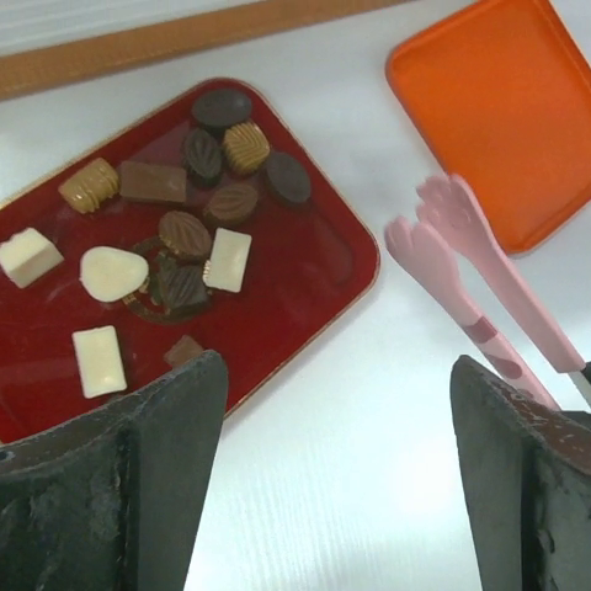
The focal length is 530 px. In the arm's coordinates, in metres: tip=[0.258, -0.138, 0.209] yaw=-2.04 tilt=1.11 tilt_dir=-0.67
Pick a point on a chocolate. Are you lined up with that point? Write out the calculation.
Chocolate: at (234, 202)
Going straight down, the gripper lands at: (229, 380)
Error right in the picture ≈ -0.006 m
Error up in the picture ≈ 0.109 m
Picture right, in the arm's axes = (cos(yaw), sin(yaw)) = (cos(-2.04), sin(-2.04)) = (-0.452, -0.892)
Picture up, in the arm's axes = (-sin(yaw), cos(yaw)) = (0.892, -0.452)
Move = error right × picture right + error up × picture up = -0.006 × (-0.452, -0.892) + 0.109 × (0.892, -0.452) = (0.100, -0.044) m
Goal = tip + move = (0.258, -0.138) + (0.100, -0.044) = (0.358, -0.182) m
Distance to move = √(0.100² + (-0.044)²) = 0.109 m
Lined up (within 0.02 m)? 0.109 ≥ 0.02, so no
